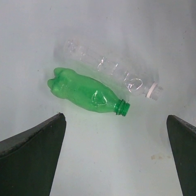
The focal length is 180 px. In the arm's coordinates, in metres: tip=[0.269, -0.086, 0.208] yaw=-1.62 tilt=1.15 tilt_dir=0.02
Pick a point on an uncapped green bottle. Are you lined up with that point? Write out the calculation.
Uncapped green bottle: at (86, 93)
Going straight down, the gripper lands at: (130, 133)
Error right in the image ~ -0.076 m
Error up in the image ~ 0.069 m
Image right, in the arm's axes = (cos(yaw), sin(yaw)) = (cos(-1.62), sin(-1.62)) = (-0.049, -0.999)
Image up, in the arm's axes = (-sin(yaw), cos(yaw)) = (0.999, -0.049)
Move = error right * image right + error up * image up = -0.076 * (-0.049, -0.999) + 0.069 * (0.999, -0.049) = (0.073, 0.073) m
New position = tip + move = (0.269, -0.086) + (0.073, 0.073) = (0.342, -0.013) m
Distance to move = sqrt(0.073**2 + 0.073**2) = 0.103 m
Lined up (within 0.02 m)? 0.103 >= 0.02, so no
